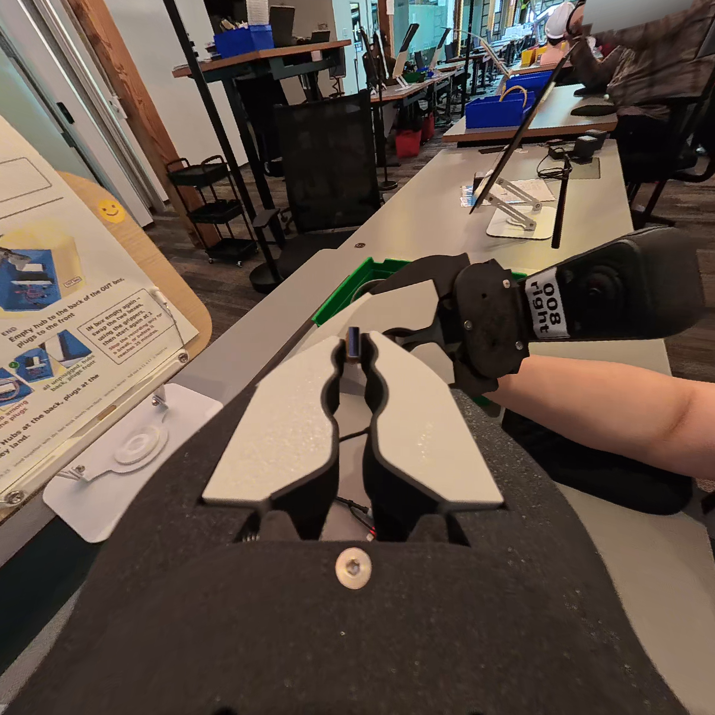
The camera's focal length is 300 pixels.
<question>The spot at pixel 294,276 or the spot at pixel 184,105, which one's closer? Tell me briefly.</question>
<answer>That would be the spot at pixel 294,276.</answer>
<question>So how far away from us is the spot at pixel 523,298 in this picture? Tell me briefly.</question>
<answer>That's 0.2 m.</answer>
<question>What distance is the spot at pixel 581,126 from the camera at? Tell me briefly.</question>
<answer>Maybe 1.3 m.</answer>
